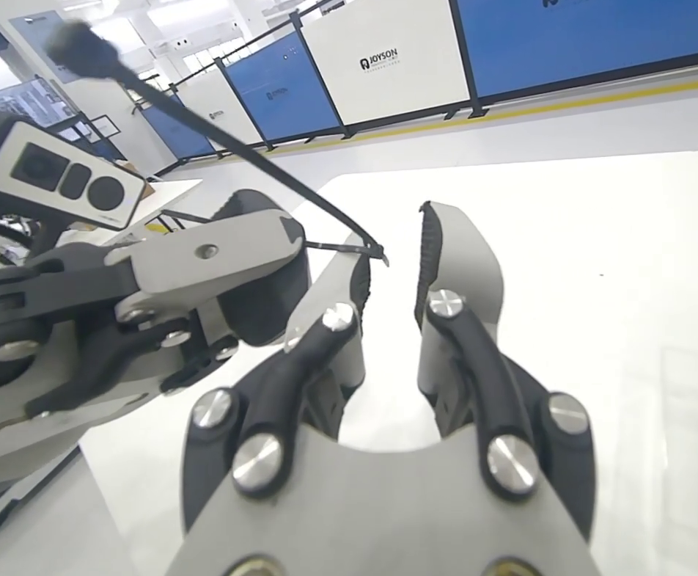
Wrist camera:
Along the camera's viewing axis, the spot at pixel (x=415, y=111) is 8 ft out.
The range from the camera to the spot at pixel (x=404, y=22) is 7 ft.
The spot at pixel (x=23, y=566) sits 5 ft from the camera.
